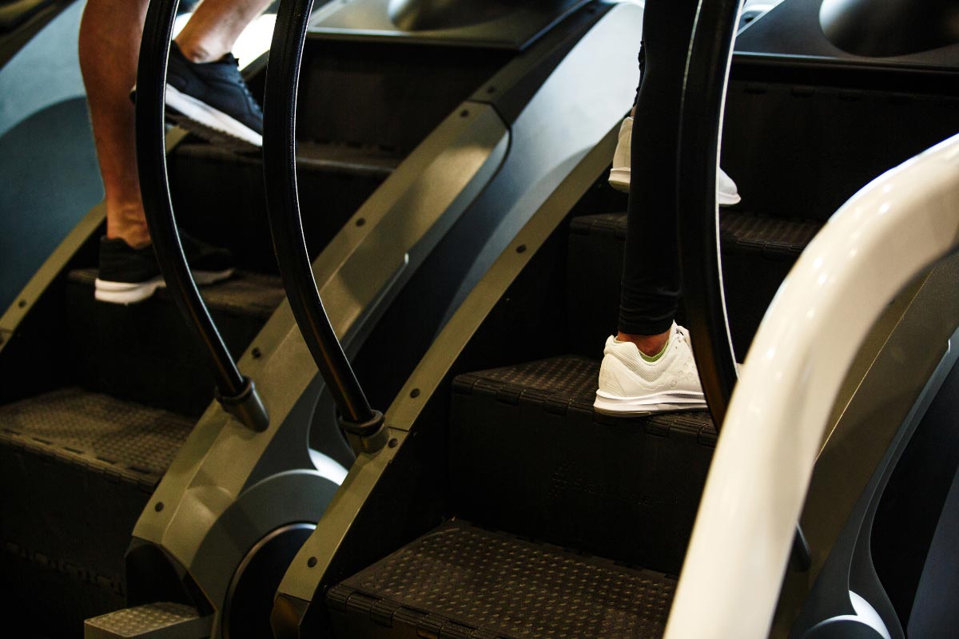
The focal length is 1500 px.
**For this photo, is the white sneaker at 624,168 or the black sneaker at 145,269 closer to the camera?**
white sneaker

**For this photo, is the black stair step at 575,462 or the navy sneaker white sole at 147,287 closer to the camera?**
black stair step

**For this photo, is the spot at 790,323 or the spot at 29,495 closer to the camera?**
spot at 790,323

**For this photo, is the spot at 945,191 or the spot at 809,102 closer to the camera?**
spot at 945,191

